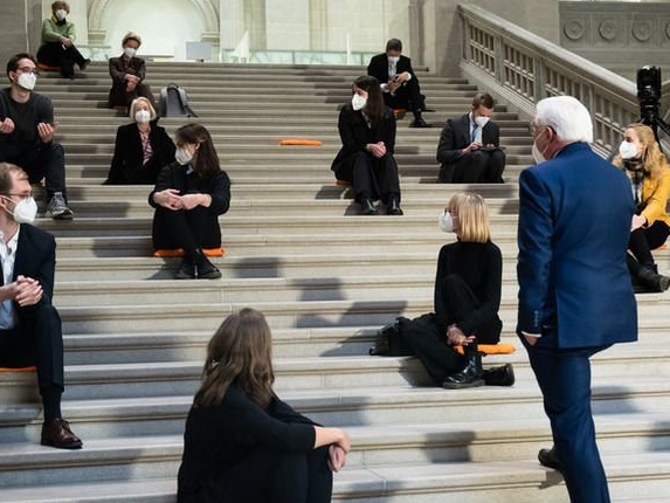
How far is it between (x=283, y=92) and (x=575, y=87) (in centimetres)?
357

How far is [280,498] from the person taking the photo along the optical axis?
15.3 feet

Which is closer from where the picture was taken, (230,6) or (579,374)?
(579,374)

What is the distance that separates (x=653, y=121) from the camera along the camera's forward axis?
10.1 m

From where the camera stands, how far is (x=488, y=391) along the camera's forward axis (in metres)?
6.36

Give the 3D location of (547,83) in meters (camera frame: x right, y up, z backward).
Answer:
(2.38, 1.88, -12.90)

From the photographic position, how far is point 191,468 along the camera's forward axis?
4.87 metres

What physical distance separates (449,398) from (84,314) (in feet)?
7.71

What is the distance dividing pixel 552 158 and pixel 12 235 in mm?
2960

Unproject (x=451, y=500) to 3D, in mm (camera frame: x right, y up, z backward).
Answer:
(548, -1165, -5410)

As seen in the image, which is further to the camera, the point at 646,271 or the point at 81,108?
the point at 81,108

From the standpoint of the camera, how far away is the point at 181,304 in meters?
7.46

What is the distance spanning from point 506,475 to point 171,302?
293cm

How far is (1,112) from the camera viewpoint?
917 centimetres

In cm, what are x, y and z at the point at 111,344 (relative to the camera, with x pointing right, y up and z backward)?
(-130, -54, -685)

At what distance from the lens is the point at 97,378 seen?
254 inches

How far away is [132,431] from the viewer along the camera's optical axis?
598cm

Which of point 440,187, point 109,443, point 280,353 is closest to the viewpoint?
point 109,443

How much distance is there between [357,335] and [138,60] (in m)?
6.94

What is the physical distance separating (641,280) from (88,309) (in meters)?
3.65

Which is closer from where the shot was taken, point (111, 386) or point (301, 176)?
point (111, 386)

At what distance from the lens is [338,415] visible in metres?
6.19

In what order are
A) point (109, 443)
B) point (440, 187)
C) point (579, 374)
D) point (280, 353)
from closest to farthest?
point (579, 374) < point (109, 443) < point (280, 353) < point (440, 187)
